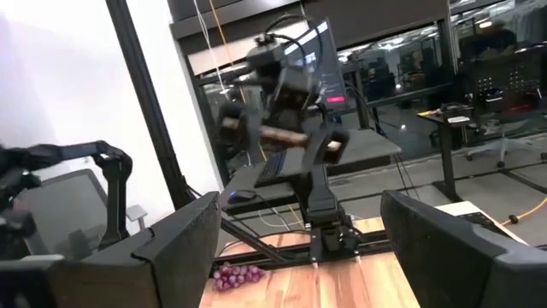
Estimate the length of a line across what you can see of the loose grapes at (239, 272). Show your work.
Real span: about 11.9 cm
Edges: (214, 280), (258, 267)
Span in the image = sqrt((258 - 214)^2 + (280 - 267)^2) = 46 px
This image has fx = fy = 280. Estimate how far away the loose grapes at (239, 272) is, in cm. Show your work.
Depth = focal length * real span / span in the image = 280 * 11.9 / 46 = 72.4 cm
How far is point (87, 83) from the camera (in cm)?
238.8
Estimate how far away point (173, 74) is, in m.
3.446
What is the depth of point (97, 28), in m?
2.515
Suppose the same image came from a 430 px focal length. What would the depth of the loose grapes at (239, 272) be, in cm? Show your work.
Depth = focal length * real span / span in the image = 430 * 11.9 / 46 = 111.2 cm
